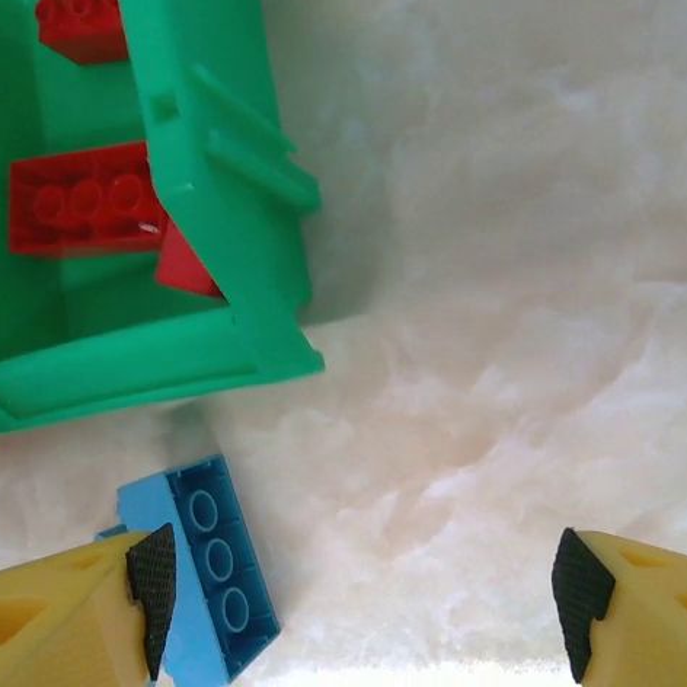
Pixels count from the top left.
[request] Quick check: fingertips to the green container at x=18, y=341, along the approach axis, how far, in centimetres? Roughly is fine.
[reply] roughly 10 cm
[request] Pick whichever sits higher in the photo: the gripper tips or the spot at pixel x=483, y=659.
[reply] the gripper tips
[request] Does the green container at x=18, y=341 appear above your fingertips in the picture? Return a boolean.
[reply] true
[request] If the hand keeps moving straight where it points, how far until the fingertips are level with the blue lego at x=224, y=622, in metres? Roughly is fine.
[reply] roughly 0.05 m
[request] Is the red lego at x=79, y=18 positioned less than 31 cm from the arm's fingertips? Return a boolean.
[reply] true
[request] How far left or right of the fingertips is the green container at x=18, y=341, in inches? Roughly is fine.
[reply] 5 in to the left
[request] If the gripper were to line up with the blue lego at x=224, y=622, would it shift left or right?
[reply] left
